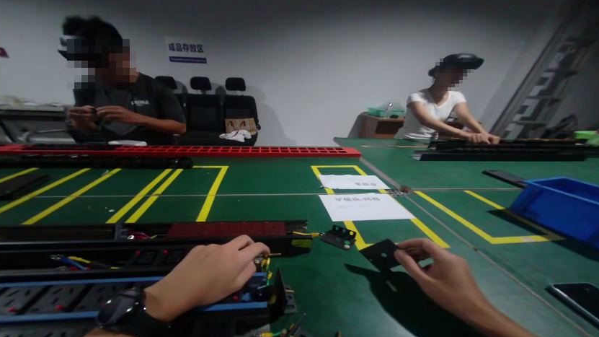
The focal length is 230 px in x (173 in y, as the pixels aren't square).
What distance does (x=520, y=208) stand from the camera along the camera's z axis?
0.624 metres

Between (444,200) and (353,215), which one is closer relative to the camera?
(353,215)

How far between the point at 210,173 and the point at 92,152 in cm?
52.6

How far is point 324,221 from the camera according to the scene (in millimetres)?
522

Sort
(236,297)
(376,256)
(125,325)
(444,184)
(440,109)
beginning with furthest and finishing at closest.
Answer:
(440,109), (444,184), (376,256), (236,297), (125,325)

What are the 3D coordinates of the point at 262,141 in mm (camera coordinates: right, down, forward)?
(-485, -463, 2933)

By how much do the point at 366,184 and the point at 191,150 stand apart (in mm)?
736

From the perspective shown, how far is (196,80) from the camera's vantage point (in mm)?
2613

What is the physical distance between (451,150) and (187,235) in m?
1.204

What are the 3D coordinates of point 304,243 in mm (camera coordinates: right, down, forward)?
(9, 183, 399)

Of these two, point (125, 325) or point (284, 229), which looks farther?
point (284, 229)

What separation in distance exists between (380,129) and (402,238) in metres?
2.657

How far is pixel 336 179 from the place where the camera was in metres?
0.764

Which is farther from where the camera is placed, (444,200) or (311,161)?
(311,161)

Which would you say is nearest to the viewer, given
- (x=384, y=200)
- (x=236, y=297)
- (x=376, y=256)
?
(x=236, y=297)

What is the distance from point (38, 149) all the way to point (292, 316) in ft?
4.180

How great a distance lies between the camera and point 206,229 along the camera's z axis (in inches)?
15.40

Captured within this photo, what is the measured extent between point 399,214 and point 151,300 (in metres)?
0.553

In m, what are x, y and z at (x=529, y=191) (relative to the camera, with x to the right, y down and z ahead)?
(0.580, 0.081, 0.605)

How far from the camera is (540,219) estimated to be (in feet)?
1.955

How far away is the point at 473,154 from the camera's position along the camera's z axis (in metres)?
1.140

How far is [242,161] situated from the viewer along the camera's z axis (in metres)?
0.896

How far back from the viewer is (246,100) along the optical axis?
2.659m
